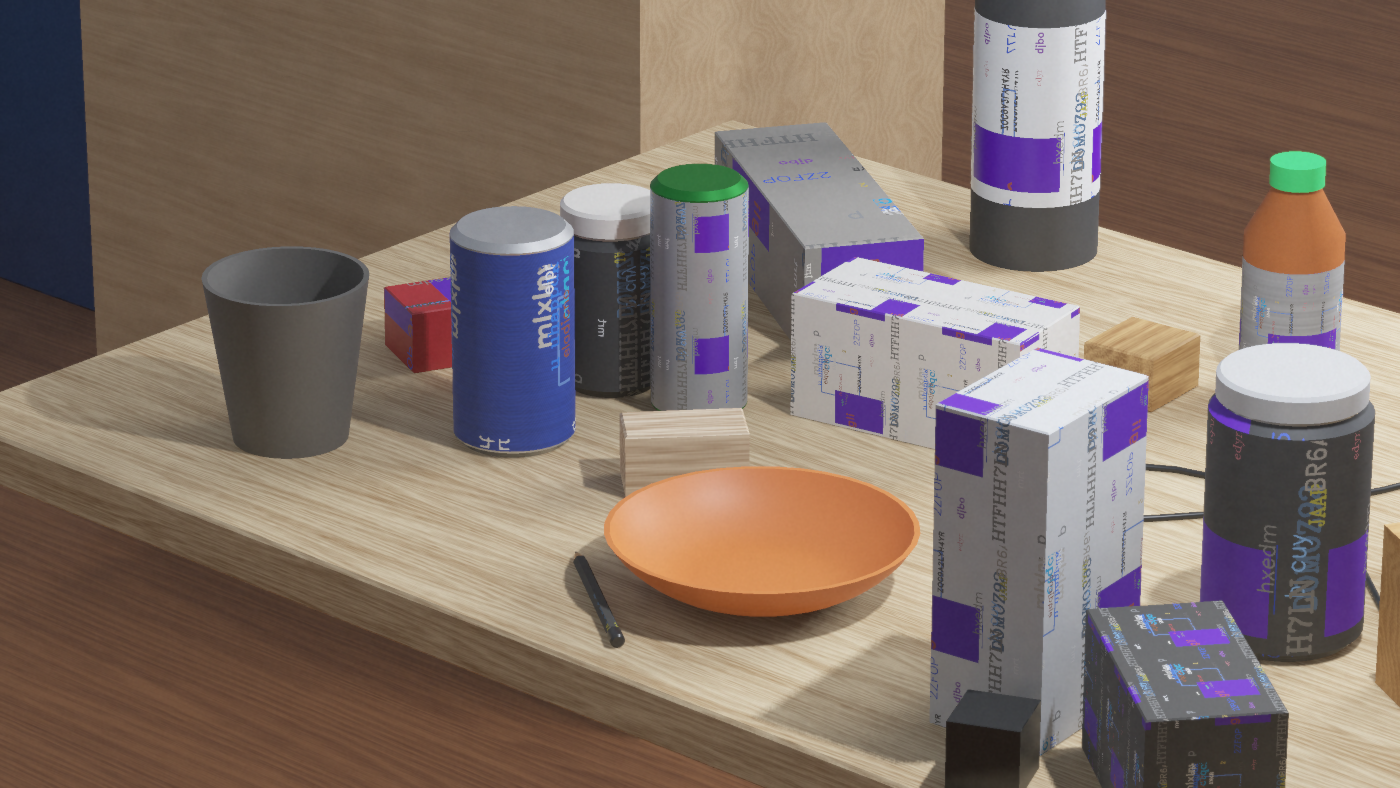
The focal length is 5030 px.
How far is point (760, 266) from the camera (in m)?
2.902
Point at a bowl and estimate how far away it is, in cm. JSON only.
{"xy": [761, 538], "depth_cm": 258.2}
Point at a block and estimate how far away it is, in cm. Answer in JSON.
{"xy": [680, 444], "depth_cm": 263.4}
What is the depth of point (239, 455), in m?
2.696
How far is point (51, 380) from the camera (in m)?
2.795
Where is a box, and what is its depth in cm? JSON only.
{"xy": [1178, 701], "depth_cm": 224.9}
